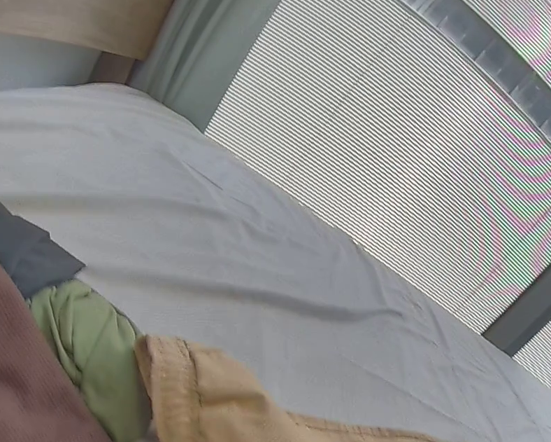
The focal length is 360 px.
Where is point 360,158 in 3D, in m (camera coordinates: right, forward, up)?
(0.268, 1.184, 0.208)

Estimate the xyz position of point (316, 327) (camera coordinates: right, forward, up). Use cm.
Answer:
(5.6, 49.3, -14.7)

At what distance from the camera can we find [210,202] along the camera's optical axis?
2.195 ft

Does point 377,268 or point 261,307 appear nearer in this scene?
point 261,307

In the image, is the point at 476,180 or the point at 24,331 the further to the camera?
the point at 476,180

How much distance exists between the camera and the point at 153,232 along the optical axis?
471 millimetres

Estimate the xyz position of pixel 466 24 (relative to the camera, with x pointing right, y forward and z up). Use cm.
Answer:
(56.4, 104.8, 66.8)

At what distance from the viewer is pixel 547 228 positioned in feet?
3.780

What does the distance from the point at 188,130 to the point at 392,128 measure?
0.615 meters

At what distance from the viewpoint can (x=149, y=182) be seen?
59.4 centimetres

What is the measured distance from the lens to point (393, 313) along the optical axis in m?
0.728

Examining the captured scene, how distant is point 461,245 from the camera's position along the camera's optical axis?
47.66 inches

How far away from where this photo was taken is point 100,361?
21.8 centimetres

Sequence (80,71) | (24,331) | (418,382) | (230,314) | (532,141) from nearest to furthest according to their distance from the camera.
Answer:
(24,331), (230,314), (418,382), (80,71), (532,141)

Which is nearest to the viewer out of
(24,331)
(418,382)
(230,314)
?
(24,331)

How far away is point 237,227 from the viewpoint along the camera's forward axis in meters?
0.639

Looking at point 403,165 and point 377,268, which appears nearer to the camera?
point 377,268

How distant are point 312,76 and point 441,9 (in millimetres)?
461

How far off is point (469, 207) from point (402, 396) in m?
0.929

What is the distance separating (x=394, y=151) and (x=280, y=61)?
17.86 inches

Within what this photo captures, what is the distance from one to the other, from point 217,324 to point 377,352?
0.282 m

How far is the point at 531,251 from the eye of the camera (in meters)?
1.179

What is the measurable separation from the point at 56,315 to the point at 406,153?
1132mm
